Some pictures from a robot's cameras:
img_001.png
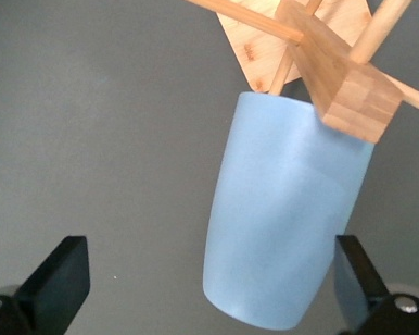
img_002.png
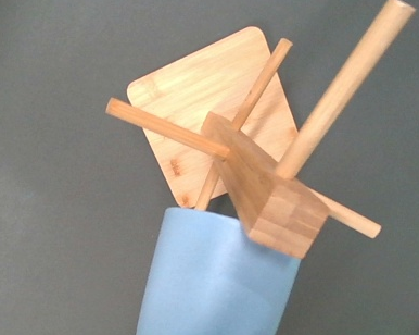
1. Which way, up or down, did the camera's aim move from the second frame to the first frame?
down
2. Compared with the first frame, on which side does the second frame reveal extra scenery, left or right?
right
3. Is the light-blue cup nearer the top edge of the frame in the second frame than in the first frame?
no
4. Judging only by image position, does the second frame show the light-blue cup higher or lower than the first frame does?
lower
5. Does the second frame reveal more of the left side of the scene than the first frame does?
no
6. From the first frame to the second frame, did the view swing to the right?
yes
